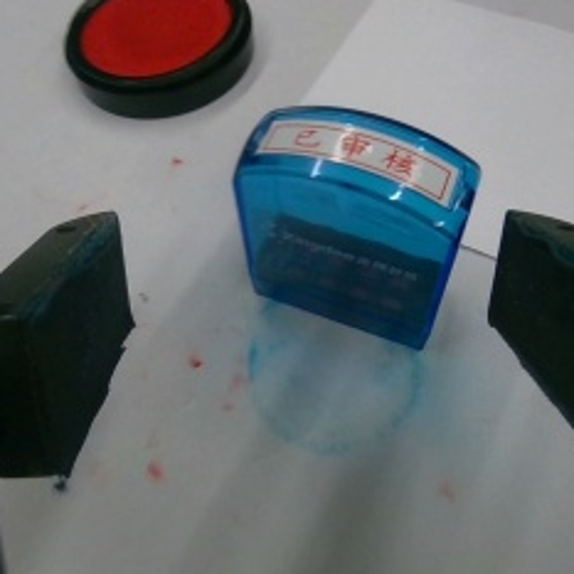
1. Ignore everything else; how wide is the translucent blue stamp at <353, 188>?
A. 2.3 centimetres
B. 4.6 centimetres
B
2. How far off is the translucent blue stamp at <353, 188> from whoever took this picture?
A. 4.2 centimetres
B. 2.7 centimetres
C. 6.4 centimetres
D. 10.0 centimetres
D
